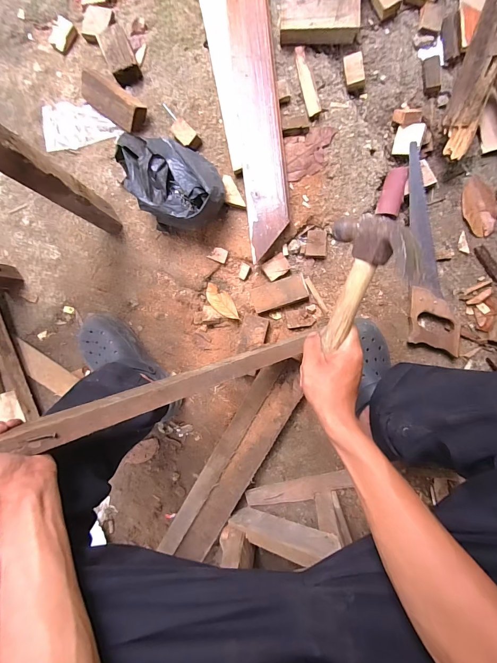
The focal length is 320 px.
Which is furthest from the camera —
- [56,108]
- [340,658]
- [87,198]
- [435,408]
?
[56,108]

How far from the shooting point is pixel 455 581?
0.908 feet

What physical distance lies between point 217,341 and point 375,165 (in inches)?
19.71

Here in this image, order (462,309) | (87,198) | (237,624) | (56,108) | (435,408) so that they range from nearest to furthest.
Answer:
1. (237,624)
2. (435,408)
3. (87,198)
4. (462,309)
5. (56,108)

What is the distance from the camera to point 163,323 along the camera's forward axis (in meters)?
0.737

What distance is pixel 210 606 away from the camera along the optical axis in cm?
34.1

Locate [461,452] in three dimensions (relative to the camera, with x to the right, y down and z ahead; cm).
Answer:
(26.8, 15.2, 40.6)

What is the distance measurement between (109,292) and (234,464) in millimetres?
476

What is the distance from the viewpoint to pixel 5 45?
74.2 centimetres

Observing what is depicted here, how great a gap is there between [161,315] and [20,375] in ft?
1.172

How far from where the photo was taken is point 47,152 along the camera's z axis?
737 mm

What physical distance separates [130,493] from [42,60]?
1027 mm

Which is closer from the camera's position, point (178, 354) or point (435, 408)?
point (435, 408)

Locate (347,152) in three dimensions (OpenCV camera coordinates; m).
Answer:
(0.207, -0.375, 0.673)

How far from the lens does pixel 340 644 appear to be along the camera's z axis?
307 millimetres

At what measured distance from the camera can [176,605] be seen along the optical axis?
13.27 inches

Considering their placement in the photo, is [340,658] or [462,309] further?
[462,309]

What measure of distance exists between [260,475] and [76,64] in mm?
1014

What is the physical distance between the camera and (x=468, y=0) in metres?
0.627

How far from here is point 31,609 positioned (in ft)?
0.926

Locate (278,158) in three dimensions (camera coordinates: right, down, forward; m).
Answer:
(0.062, -0.357, 0.665)

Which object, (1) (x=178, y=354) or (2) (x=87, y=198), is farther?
(1) (x=178, y=354)

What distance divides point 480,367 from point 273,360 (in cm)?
44.4
